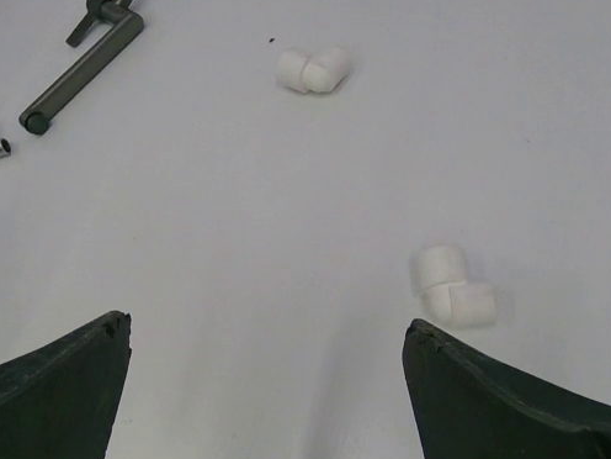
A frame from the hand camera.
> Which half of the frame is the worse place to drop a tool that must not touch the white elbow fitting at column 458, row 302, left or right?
right
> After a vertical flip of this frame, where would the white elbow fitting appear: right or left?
right
